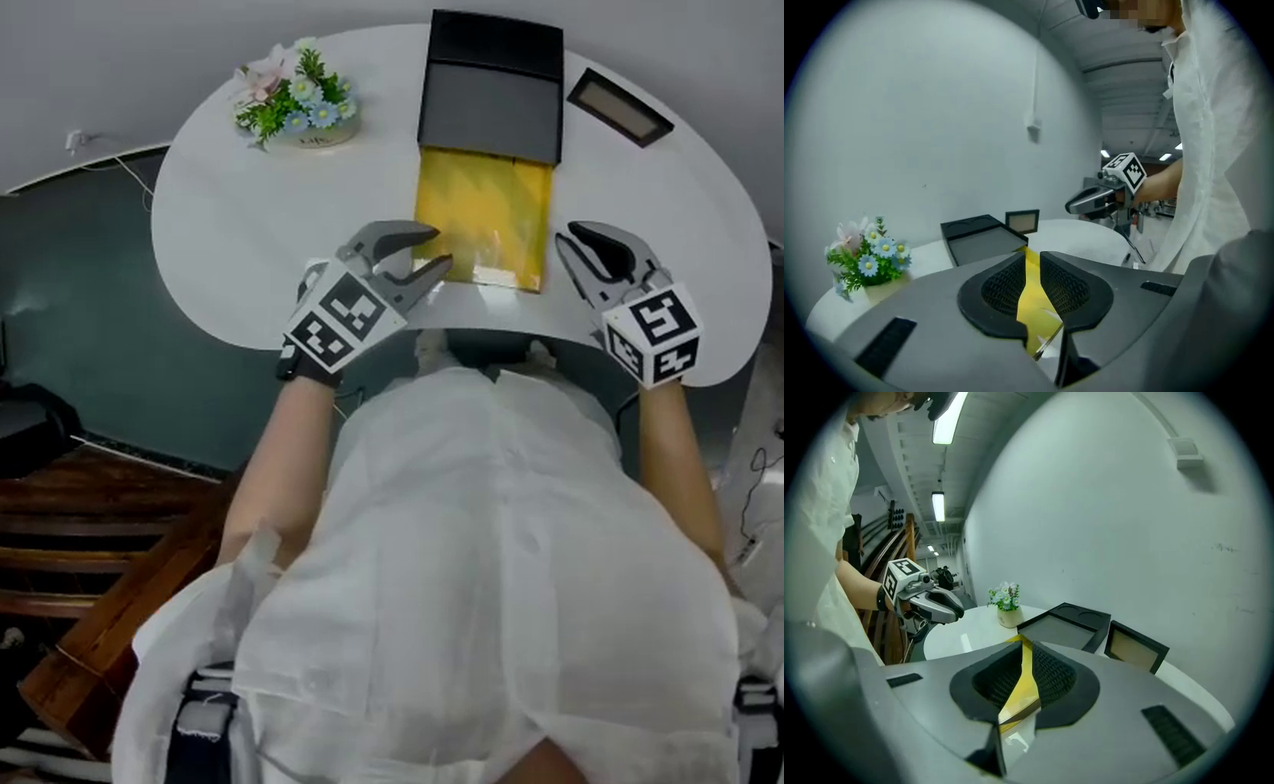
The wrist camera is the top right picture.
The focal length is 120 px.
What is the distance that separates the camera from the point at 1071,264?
0.073 metres

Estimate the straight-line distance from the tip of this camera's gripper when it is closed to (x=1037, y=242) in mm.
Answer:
343

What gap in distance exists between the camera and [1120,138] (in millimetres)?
2641

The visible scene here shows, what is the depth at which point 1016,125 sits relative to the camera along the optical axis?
547 millimetres

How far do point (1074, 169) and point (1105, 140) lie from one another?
2.945 meters

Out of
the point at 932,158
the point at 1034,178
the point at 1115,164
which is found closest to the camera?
the point at 1115,164

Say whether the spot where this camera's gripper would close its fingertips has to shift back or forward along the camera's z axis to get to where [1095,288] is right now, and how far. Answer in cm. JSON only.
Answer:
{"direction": "back", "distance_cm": 6.8}

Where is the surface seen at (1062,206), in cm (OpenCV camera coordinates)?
(28.8, 9.3, 103.5)

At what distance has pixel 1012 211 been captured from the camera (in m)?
0.448

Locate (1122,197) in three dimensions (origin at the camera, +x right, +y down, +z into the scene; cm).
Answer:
(19.2, 0.4, 20.5)

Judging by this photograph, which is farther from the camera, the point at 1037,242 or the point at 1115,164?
the point at 1037,242

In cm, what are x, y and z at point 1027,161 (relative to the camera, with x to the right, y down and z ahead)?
(-2.2, -20.2, 64.5)

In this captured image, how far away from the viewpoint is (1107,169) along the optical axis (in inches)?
9.22

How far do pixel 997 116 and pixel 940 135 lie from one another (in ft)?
0.891

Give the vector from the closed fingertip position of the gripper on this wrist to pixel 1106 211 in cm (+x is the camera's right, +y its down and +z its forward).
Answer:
(15.9, -1.9, 11.7)

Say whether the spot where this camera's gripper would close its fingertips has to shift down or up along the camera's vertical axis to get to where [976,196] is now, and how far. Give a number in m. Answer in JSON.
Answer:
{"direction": "up", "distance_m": 0.053}

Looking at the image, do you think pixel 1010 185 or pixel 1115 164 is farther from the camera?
pixel 1010 185

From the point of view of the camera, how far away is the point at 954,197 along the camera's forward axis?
1.305 feet

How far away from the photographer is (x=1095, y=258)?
333 millimetres

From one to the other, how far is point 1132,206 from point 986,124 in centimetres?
57.9

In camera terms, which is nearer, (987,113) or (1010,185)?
(987,113)

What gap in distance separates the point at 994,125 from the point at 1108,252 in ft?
2.302

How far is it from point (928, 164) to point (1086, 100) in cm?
182.9

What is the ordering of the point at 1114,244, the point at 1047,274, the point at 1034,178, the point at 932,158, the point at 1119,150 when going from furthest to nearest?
the point at 1119,150 → the point at 1034,178 → the point at 1114,244 → the point at 932,158 → the point at 1047,274

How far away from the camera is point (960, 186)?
1.343 ft

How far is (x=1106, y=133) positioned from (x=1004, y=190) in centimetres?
345.6

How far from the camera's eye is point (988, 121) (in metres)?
0.437
